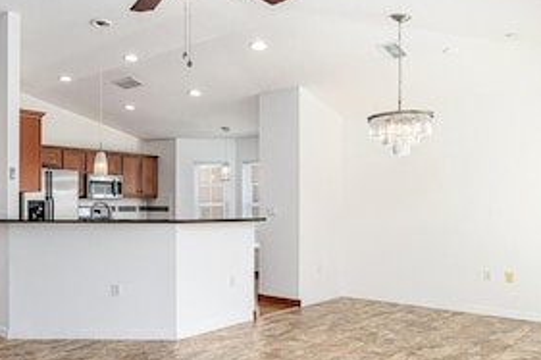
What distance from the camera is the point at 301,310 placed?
6.65 m

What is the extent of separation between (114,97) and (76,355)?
15.0 feet

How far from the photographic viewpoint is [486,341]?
5.60 meters

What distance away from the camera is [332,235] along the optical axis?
769 centimetres

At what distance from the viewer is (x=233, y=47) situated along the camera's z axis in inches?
235

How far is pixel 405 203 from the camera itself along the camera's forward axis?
7.48m

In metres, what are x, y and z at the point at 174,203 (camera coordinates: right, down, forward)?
(-1.81, 0.43, 9.92)

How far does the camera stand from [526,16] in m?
4.82

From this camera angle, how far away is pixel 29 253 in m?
4.61

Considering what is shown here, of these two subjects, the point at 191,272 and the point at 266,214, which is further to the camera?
the point at 266,214

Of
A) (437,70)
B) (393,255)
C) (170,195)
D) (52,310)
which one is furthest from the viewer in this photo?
(170,195)

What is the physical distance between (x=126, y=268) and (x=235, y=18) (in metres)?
2.52

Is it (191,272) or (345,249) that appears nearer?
(191,272)

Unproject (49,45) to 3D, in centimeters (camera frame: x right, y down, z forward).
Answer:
(-237, -145, 555)

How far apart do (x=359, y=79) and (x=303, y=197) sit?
1.50 meters

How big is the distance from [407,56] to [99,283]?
381cm

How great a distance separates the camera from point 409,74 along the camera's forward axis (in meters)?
6.46

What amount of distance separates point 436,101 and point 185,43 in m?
3.18

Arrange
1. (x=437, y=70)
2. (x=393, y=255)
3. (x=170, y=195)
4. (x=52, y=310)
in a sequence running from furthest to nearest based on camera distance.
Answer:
1. (x=170, y=195)
2. (x=393, y=255)
3. (x=437, y=70)
4. (x=52, y=310)

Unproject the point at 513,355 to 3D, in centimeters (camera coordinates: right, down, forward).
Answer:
(196, 149, 515)

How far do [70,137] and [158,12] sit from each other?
446 centimetres

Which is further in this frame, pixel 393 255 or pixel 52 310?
pixel 393 255

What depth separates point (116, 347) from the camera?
4461mm
